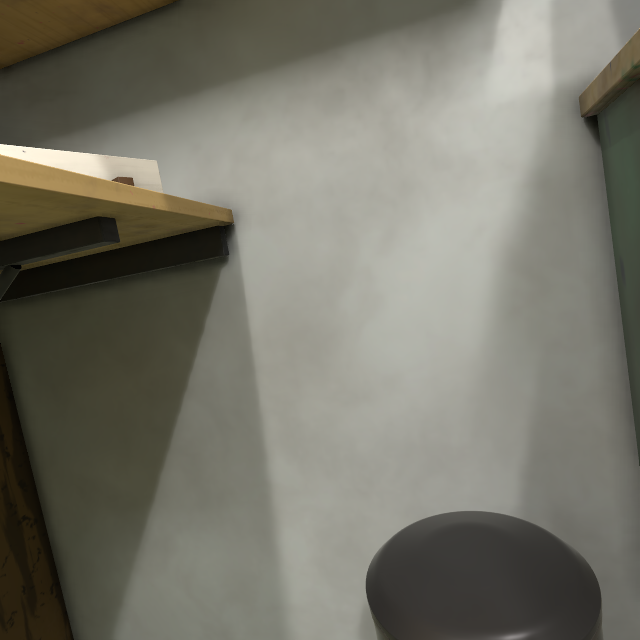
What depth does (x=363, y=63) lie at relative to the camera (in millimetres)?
677

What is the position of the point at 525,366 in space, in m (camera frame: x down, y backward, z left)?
(0.070, -0.677, -0.309)

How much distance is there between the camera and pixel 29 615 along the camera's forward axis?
890mm

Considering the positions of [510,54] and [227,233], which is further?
[227,233]

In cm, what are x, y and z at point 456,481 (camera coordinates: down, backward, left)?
(26.0, -72.6, -22.0)

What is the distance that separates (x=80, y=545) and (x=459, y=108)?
1083 millimetres

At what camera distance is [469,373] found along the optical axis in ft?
2.291

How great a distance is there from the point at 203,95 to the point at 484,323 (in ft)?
1.913

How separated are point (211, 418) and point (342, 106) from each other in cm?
57.3

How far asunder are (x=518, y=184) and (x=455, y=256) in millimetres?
131

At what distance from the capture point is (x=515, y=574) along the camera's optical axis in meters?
0.463

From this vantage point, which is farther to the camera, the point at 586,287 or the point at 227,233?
the point at 227,233

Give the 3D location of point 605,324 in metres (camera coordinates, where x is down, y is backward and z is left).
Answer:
(0.006, -0.643, -0.407)

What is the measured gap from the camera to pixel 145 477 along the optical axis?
0.874 metres

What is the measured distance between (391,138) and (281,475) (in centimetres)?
59.1

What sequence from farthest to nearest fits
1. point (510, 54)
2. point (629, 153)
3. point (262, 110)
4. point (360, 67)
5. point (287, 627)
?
1. point (287, 627)
2. point (262, 110)
3. point (360, 67)
4. point (510, 54)
5. point (629, 153)

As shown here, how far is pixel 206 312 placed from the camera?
2.610 feet

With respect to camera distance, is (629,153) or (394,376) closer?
(629,153)

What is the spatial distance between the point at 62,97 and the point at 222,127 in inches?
12.56

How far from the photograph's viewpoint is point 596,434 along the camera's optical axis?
0.665 m

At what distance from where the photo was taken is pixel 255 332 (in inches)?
30.61

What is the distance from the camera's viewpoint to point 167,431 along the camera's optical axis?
2.783ft

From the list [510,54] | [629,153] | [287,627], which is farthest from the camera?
[287,627]
